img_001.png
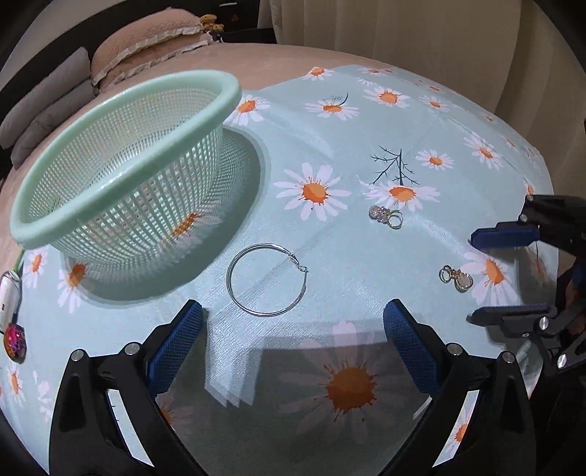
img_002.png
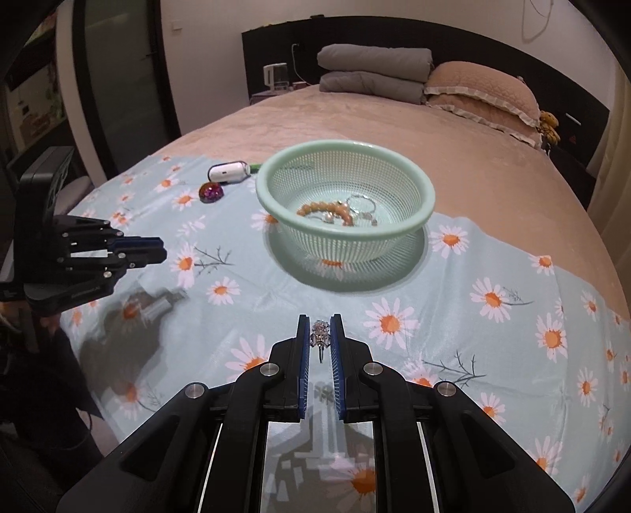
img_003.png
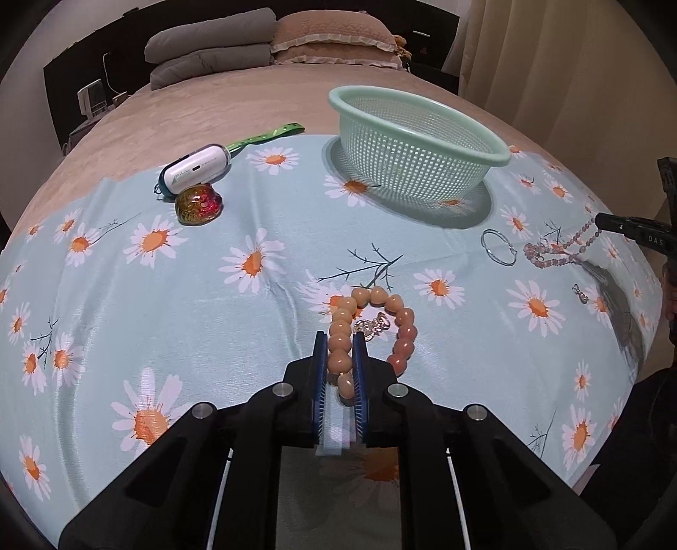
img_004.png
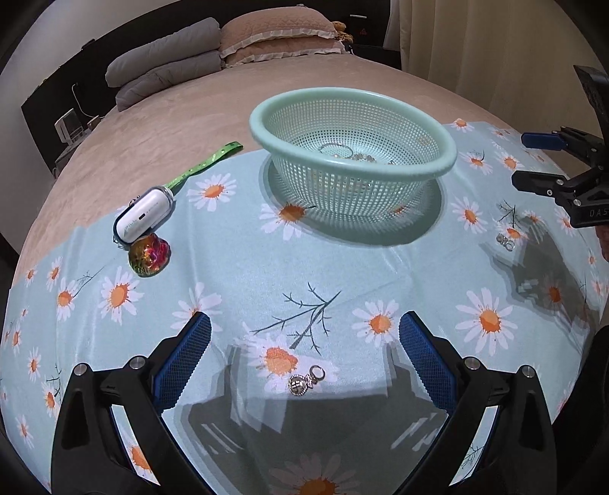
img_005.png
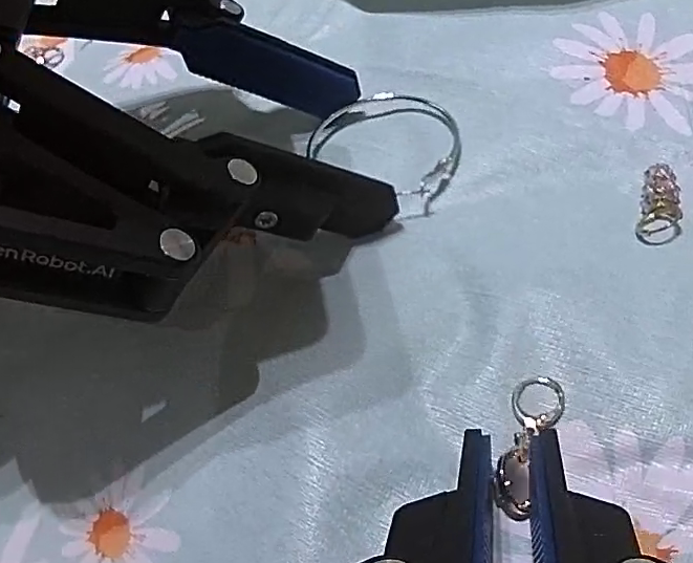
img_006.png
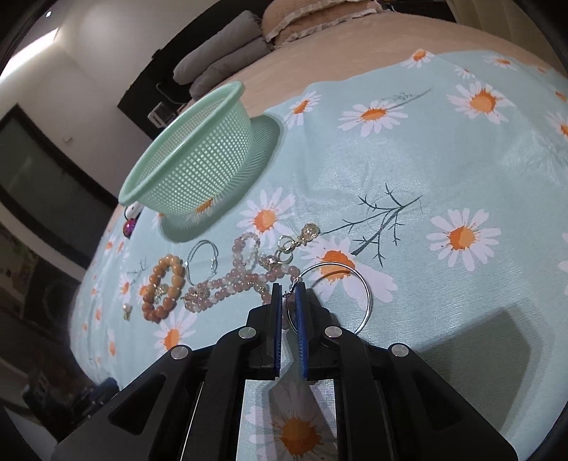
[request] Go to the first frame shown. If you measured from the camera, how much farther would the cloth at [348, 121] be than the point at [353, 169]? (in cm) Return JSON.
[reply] {"result_cm": 3.4}
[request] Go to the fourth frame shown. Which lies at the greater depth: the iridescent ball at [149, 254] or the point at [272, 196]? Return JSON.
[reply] {"result": "point at [272, 196]"}
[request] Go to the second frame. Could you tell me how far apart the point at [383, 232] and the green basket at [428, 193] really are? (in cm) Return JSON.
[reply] {"result_cm": 9.7}
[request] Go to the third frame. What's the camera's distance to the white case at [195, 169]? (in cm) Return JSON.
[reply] {"result_cm": 22.3}
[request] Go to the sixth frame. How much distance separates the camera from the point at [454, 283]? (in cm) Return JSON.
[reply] {"result_cm": 7.7}
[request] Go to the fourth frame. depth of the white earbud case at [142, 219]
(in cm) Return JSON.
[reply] {"result_cm": 21.2}
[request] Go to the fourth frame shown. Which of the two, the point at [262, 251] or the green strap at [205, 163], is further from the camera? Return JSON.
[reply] {"result": "green strap at [205, 163]"}
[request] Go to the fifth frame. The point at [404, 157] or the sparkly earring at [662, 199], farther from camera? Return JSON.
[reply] {"result": "point at [404, 157]"}
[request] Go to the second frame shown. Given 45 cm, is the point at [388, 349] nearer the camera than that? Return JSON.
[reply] {"result": true}
